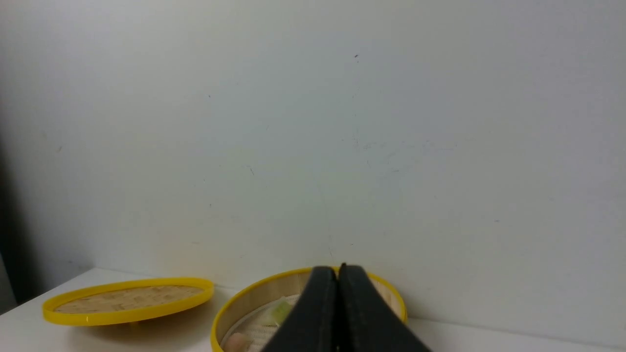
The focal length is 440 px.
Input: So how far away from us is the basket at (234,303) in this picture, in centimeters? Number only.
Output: 67.1
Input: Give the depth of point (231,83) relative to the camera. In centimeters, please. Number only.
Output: 72.6
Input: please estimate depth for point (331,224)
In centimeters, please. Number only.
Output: 72.1
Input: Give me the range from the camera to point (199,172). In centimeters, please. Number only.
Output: 80.5
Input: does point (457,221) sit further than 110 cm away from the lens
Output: No.
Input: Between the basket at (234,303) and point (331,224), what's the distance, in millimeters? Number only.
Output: 193
